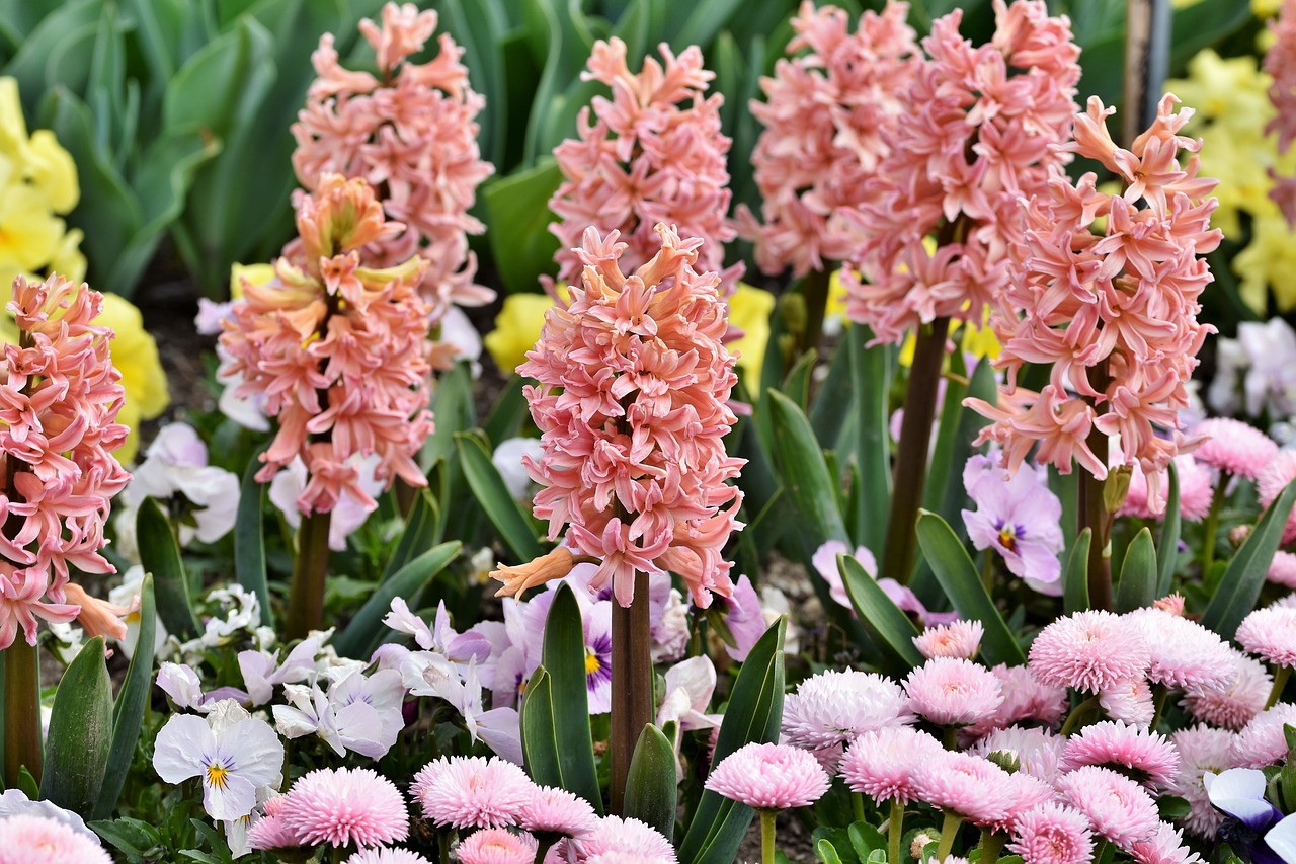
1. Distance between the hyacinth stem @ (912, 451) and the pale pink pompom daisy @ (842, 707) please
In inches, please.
I get 7.2 inches.
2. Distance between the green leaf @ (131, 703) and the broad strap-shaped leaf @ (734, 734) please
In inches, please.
I get 7.5 inches.
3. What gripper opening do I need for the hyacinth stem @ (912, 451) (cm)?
It's about 1.0 centimetres across.
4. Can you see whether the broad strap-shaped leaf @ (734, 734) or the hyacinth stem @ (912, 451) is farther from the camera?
I think the hyacinth stem.
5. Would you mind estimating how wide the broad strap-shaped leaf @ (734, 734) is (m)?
My estimate is 0.019 metres.
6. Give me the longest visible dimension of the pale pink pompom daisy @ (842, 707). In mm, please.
close to 39 millimetres
